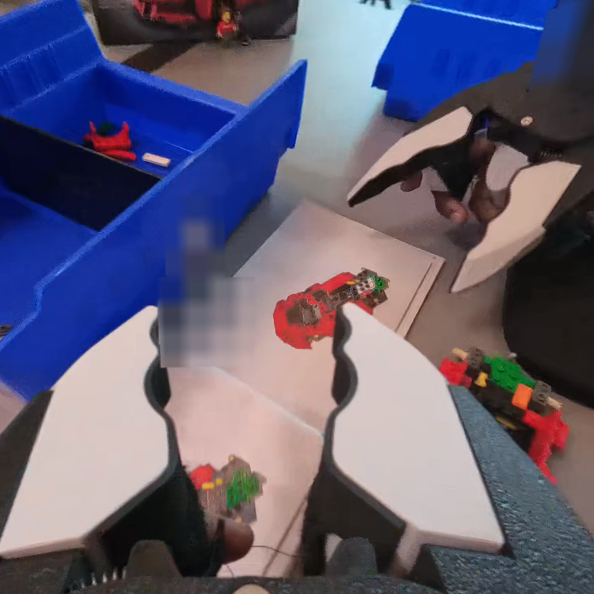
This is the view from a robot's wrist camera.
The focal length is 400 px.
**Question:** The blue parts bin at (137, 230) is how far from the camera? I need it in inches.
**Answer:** About 7.3 in.

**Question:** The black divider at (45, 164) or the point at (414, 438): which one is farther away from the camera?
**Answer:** The black divider at (45, 164).

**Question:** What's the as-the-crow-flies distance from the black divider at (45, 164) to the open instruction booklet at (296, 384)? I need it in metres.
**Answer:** About 0.227 m.

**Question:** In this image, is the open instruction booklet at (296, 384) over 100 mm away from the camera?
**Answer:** Yes.

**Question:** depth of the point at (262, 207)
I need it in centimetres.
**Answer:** About 34.8 cm.

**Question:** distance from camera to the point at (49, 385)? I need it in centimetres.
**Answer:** About 17.2 cm.

